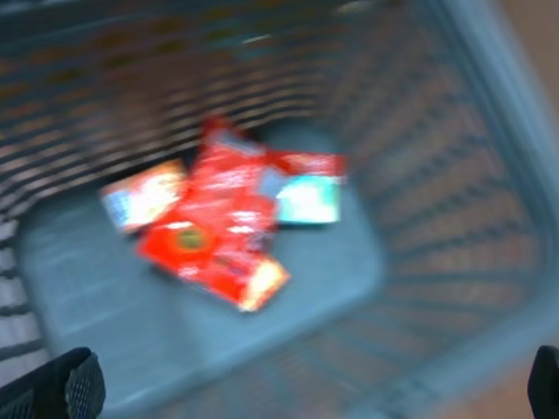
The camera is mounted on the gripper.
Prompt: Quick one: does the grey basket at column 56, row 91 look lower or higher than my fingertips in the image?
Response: In the image, the grey basket at column 56, row 91 appears higher than the fingertips.

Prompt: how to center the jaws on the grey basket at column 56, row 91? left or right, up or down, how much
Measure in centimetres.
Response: Shift it 17.7 cm left and 2.3 cm up.

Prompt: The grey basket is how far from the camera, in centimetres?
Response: Looks like 28.9 cm.

